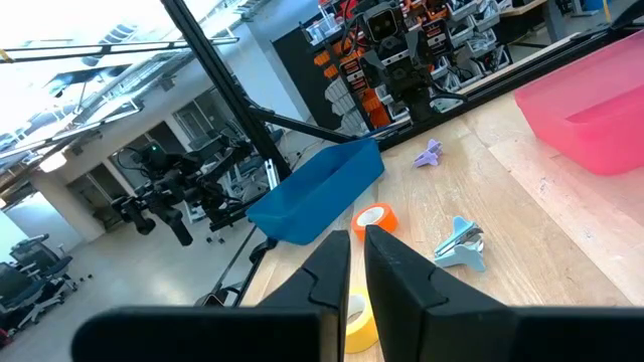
From the tips of the fingers, how far is it to the pale blue stapler remover @ (459, 250)? Answer: 20.9 cm
From the tips of the fingers, how far is it to the pink tray @ (580, 104)? Answer: 43.9 cm
